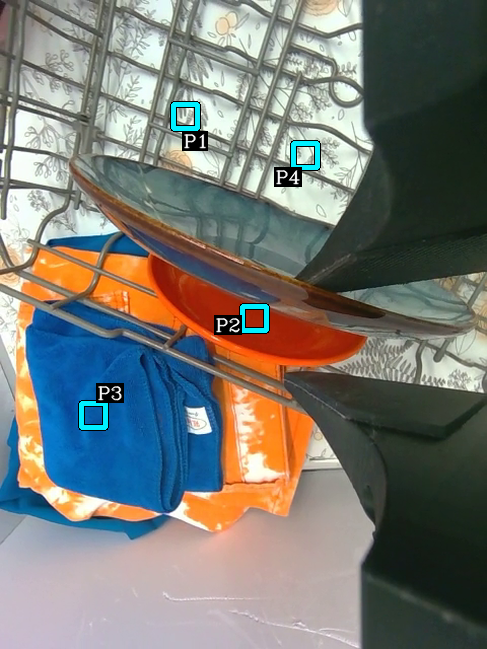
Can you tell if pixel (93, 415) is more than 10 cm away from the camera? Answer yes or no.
yes

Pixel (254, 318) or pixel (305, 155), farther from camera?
pixel (305, 155)

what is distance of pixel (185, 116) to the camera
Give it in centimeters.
30.8 cm

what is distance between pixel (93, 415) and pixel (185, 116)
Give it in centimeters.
24.4 cm

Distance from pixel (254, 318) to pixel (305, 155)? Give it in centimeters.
15.1 cm

